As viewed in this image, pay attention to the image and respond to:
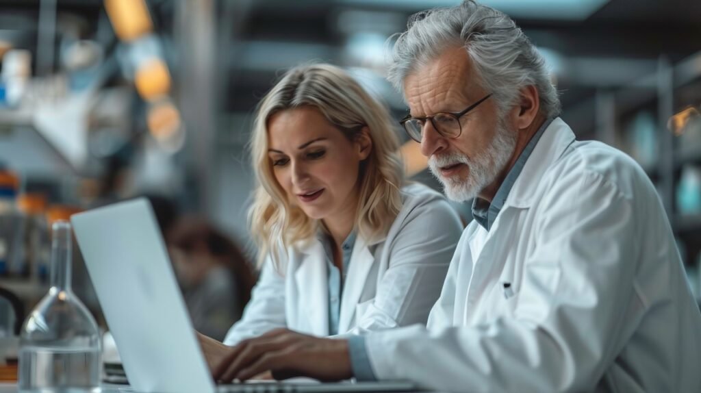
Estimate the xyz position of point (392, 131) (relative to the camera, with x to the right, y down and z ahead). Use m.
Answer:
(0.11, -0.17, 2.23)

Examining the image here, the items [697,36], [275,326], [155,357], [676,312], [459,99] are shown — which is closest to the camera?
[155,357]

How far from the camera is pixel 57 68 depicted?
4688 mm

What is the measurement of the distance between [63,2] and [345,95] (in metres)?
3.38

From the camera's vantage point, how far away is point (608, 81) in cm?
1035

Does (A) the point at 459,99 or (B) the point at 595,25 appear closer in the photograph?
(A) the point at 459,99

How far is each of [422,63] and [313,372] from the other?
813 mm

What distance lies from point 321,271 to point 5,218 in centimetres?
133

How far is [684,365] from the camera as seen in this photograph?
1.46 meters

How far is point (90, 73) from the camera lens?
16.2 ft

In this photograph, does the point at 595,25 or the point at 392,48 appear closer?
the point at 392,48

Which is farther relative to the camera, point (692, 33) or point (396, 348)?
point (692, 33)

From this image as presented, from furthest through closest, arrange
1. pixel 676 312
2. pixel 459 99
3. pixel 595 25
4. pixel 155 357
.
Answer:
pixel 595 25 → pixel 459 99 → pixel 676 312 → pixel 155 357

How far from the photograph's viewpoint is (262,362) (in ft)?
3.98

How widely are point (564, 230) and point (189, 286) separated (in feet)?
12.0

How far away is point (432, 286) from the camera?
2000 millimetres

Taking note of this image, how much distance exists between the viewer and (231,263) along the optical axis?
481 centimetres

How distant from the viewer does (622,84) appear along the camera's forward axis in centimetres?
1023

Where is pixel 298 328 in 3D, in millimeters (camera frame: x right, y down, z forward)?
(-139, 355, 2277)

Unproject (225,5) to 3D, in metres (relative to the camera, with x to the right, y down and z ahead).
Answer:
(-1.05, -1.61, 7.14)

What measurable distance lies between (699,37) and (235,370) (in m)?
5.62

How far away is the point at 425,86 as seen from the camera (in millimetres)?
1770

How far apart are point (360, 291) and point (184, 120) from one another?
6456mm
